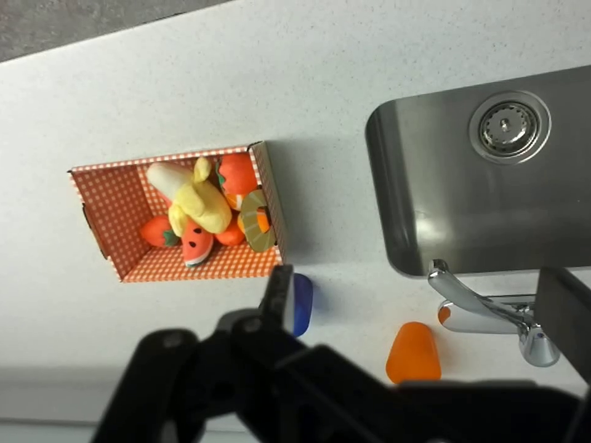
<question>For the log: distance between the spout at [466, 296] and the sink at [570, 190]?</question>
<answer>32.8cm</answer>
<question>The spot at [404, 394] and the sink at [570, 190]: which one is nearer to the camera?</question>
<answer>The spot at [404, 394]</answer>
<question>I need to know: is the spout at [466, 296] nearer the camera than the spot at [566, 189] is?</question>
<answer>Yes</answer>
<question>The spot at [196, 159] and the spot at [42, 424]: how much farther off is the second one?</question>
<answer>29.7cm</answer>
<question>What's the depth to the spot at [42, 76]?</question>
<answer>67.9cm</answer>
